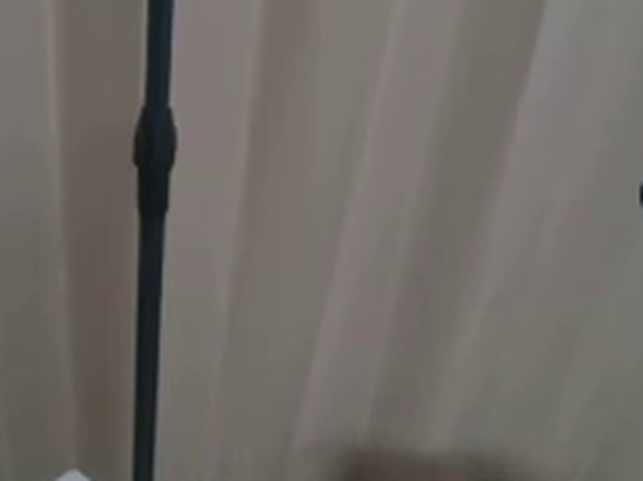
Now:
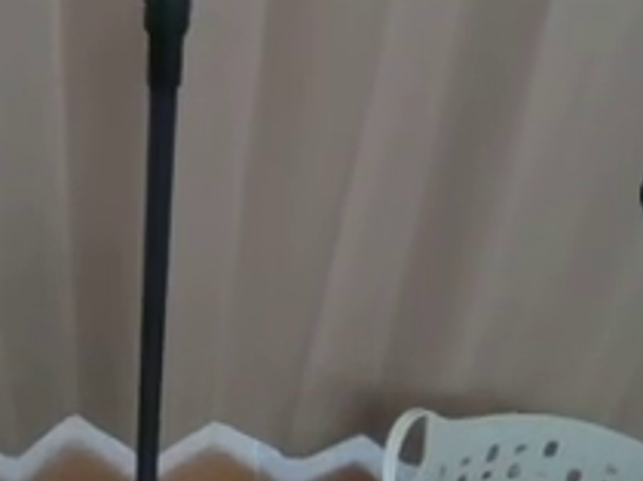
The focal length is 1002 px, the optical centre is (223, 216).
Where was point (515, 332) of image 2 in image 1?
[503, 383]
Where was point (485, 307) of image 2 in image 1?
[475, 364]
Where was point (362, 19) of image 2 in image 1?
[366, 108]
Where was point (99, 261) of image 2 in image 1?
[98, 307]
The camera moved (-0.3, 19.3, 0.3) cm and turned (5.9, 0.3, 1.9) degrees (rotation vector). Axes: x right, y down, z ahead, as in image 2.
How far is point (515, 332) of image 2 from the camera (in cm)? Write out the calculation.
In image 1: (503, 383)
Lens distortion: small
Corrected for the turn = (503, 383) rotated by (-5.9, -0.3, -1.9) degrees = (511, 481)
Parallax in y = 481 - 332 = 149 px
Pixels from centre = 481 - 216 = 265 px
Depth = (focal length * move down - pixels from centre * move ahead) / parallax = (1002 * 19.3 - 265 * 0.3) / 149 = (19338.6 - 79.5) / 149 = 19259.1 / 149 = 129.3 cm
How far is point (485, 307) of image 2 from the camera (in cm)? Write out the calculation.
In image 1: (475, 364)
Lens distortion: small
Corrected for the turn = (475, 364) rotated by (-5.9, -0.3, -1.9) degrees = (481, 463)
Parallax in y = 463 - 307 = 156 px
Pixels from centre = 463 - 216 = 247 px
Depth = (focal length * move down - pixels from centre * move ahead) / parallax = (1002 * 19.3 - 247 * 0.3) / 156 = (19338.6 - 74.1) / 156 = 19264.5 / 156 = 123.5 cm
